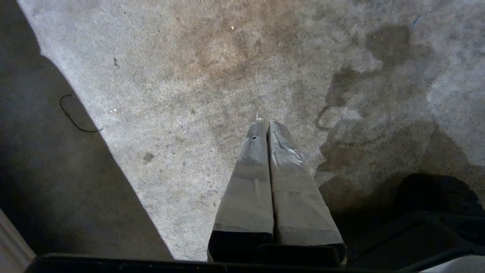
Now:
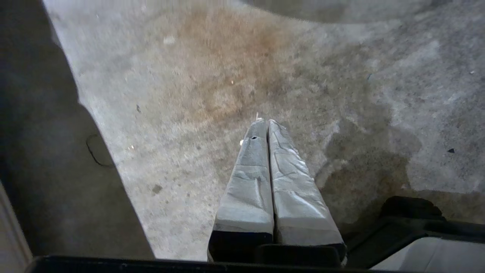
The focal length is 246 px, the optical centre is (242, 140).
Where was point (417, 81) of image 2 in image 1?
[482, 26]
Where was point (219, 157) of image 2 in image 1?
[217, 123]
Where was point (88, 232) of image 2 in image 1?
[81, 199]
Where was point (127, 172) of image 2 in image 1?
[113, 138]
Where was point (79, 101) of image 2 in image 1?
[42, 52]
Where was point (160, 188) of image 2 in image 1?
[151, 156]
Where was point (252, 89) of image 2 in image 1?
[259, 37]
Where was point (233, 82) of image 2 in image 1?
[234, 27]
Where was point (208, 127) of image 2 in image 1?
[203, 87]
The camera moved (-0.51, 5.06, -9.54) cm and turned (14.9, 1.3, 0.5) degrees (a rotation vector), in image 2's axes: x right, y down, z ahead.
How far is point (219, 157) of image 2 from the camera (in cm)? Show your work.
In image 1: (217, 123)
Lens distortion: small
Without the rotation = (217, 123) rotated by (-14.9, -1.3, -0.5) degrees = (211, 188)
Shift in y = 188 - 157 = 31 px
Pixels from centre = 188 - 140 = 48 px
Depth = (focal length * move down - pixels from centre * move ahead) / shift = (246 * 5.06 - 48 * (-9.54)) / 31 = (1244.76 - (-457.92)) / 31 = 1702.68 / 31 = 54.9 cm
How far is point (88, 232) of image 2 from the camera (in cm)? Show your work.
In image 1: (81, 199)
Lens distortion: small
Without the rotation = (81, 199) rotated by (-14.9, -1.3, -0.5) degrees = (56, 276)
Shift in y = 276 - 232 = 44 px
Pixels from centre = 276 - 140 = 136 px
Depth = (focal length * move down - pixels from centre * move ahead) / shift = (246 * 5.06 - 136 * (-9.54)) / 44 = (1244.76 - (-1297.44)) / 44 = 2542.2 / 44 = 57.8 cm
